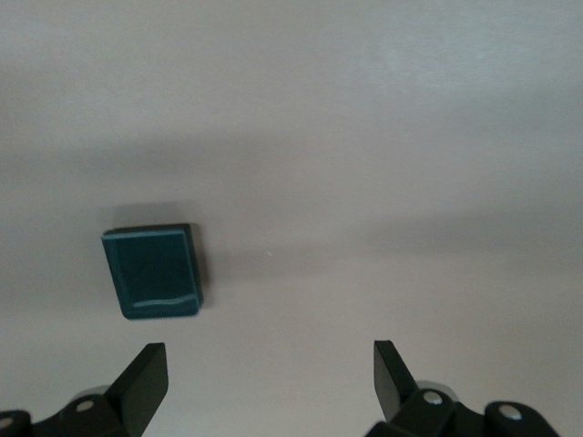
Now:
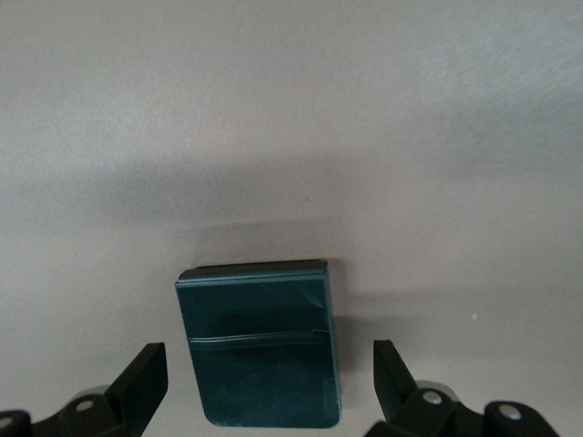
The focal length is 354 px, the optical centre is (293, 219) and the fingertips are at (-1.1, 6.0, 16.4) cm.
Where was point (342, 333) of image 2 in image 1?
[201, 264]
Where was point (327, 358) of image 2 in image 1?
[188, 278]
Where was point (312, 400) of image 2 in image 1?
[182, 301]
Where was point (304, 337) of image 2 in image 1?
[176, 265]
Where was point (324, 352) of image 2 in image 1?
[186, 274]
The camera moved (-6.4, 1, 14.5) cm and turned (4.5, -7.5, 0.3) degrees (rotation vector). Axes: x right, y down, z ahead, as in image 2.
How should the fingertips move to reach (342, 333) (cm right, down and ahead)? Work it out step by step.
Same point in image 1: (201, 264)
Lens distortion: small
Corrected for the turn = (201, 264) rotated by (-4.5, 7.5, -0.3) degrees = (249, 292)
Shift in x = 249 - 342 = -93 px
Pixels from centre = 249 - 293 = -44 px
Depth = (focal length × move right - pixels from centre × move ahead) / shift = (354 × (-6.4) - (-44) × 14.5) / (-93) = (-2265.6 - (-638)) / (-93) = -1627.6 / (-93) = 17.5 cm
Right of the camera = (x - centre x) × depth / focal length = (342 - 293) × 17.5 / 354 = 2.4 cm
Down from the camera = (y - centre y) × depth / focal length = (333 - 219) × 17.5 / 354 = 5.6 cm
From the fingertips = (right, down, depth) - fingertips = (2.4, 5.6, 17.5) - (-1.1, 6.0, 16.4) = (3.5, -0.4, 1.1) cm
Between the fingers? maybe
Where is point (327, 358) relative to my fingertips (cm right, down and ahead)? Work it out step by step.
Same point in image 1: (188, 278)
Lens distortion: small
Corrected for the turn = (188, 278) rotated by (-4.5, 7.5, -0.3) degrees = (236, 305)
Shift in x = 236 - 327 = -91 px
Pixels from centre = 236 - 293 = -57 px
Depth = (focal length × move right - pixels from centre × move ahead) / shift = (354 × (-6.4) - (-57) × 14.5) / (-91) = (-2265.6 - (-826.5)) / (-91) = -1439.1 / (-91) = 15.8 cm
Right of the camera = (x - centre x) × depth / focal length = (327 - 293) × 15.8 / 354 = 1.5 cm
Down from the camera = (y - centre y) × depth / focal length = (358 - 219) × 15.8 / 354 = 6.2 cm
From the fingertips = (right, down, depth) - fingertips = (1.5, 6.2, 15.8) - (-1.1, 6.0, 16.4) = (2.6, 0.2, -0.6) cm
Between the fingers? maybe
